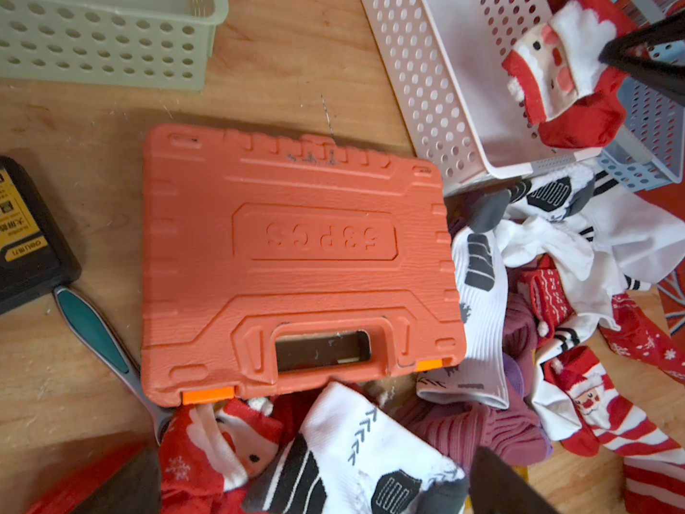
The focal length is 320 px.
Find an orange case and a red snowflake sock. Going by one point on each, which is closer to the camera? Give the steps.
Orange case: pixel (296, 235), depth ≈ 25.2 cm
Red snowflake sock: pixel (639, 342), depth ≈ 41.6 cm
Depths: 25.2 < 41.6
Closer: orange case
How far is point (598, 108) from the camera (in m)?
0.300
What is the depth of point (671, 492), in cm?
36.8
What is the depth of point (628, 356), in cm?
43.6
